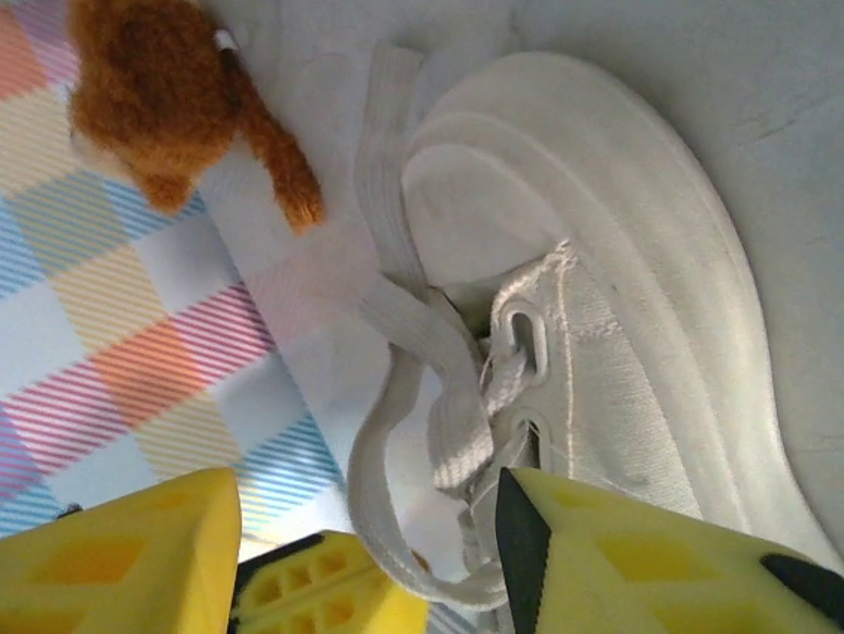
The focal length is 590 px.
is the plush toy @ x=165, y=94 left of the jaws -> Yes.
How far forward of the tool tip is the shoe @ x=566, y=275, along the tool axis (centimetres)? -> 6.0 cm.
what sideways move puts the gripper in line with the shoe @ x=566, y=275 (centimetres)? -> 4.9 cm to the right.
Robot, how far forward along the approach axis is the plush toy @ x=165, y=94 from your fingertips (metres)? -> 0.270 m.
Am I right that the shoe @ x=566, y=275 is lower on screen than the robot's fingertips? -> No.
